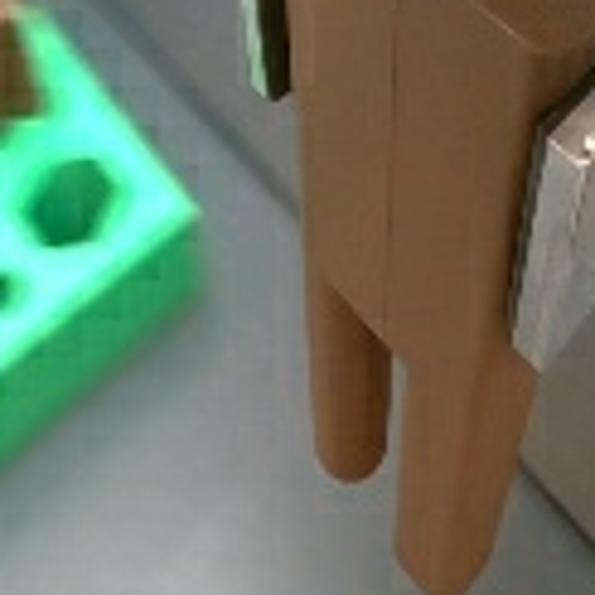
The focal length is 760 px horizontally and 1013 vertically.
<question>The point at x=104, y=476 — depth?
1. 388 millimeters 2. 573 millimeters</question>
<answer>1. 388 millimeters</answer>
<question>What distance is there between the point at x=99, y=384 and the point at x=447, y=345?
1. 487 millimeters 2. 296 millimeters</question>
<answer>2. 296 millimeters</answer>
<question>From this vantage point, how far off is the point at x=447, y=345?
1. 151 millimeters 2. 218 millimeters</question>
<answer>1. 151 millimeters</answer>
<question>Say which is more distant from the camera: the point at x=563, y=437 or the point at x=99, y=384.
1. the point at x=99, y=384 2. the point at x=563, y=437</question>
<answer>1. the point at x=99, y=384</answer>
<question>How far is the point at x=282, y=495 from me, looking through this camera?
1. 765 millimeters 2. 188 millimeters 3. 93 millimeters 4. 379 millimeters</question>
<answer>4. 379 millimeters</answer>
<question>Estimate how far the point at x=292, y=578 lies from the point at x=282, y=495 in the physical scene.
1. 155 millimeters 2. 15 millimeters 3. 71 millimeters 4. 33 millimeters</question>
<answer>4. 33 millimeters</answer>
